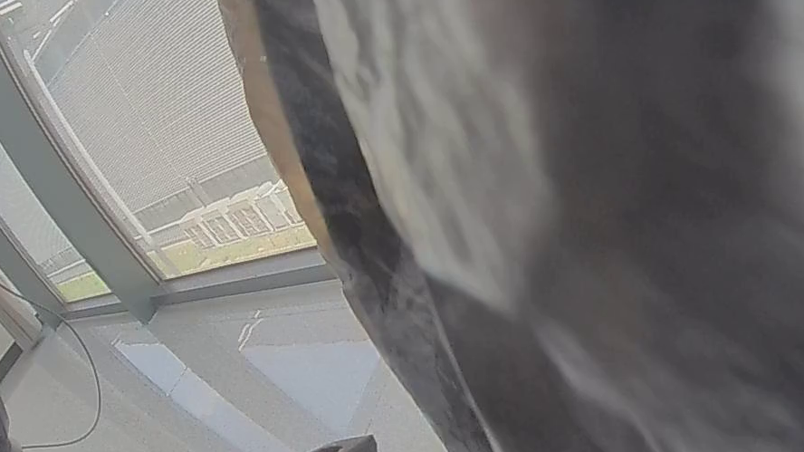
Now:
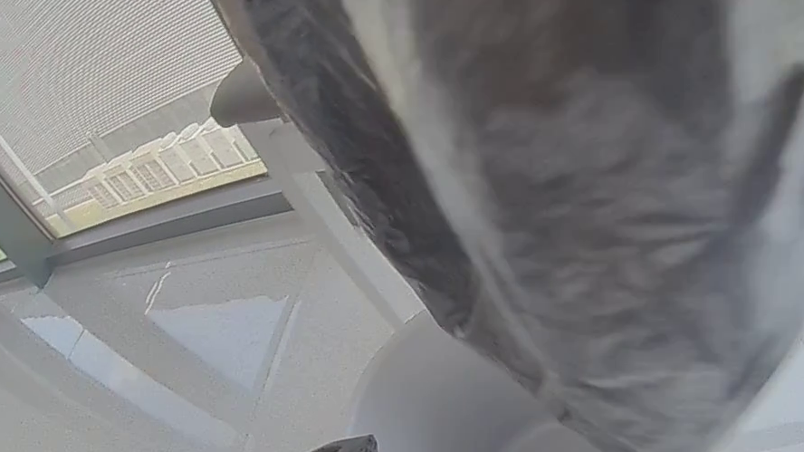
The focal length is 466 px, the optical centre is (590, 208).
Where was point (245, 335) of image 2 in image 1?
[341, 380]
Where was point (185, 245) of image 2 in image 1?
[283, 290]
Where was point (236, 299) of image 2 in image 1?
[333, 345]
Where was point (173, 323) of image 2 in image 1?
[270, 364]
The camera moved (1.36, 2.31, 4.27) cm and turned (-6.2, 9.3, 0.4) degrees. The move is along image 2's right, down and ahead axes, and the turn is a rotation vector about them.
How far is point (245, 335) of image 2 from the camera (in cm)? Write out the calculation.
Match in image 1: (341, 380)
Lens distortion: too large to triangulate
Depth by eye ≈ 70.0 cm
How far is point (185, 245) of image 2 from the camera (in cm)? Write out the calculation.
Match in image 1: (283, 290)
Lens distortion: too large to triangulate
Depth by eye ≈ 91.9 cm
